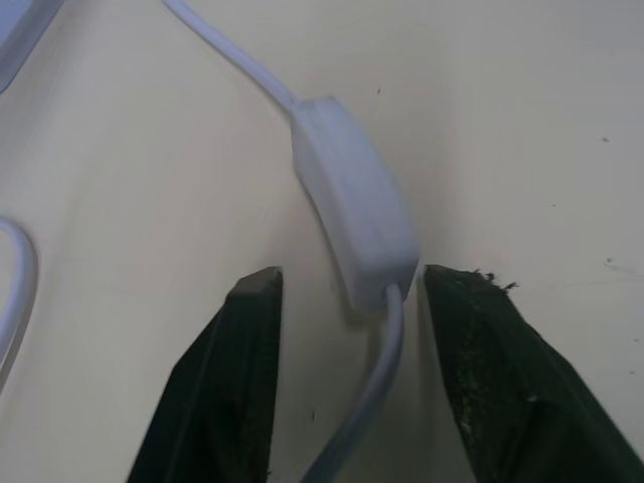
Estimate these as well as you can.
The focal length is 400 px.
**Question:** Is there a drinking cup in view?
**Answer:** No, there is no drinking cup in view.

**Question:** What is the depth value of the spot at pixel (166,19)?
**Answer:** Looks like 165 millimetres.

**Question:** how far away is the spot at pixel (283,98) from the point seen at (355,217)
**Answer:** Roughly 66 millimetres in a straight line.

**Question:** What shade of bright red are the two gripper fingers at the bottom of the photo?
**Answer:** The gripper fingers are not red; they are black.

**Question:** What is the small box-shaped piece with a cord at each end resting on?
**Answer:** It is resting on a pale, flat surface.

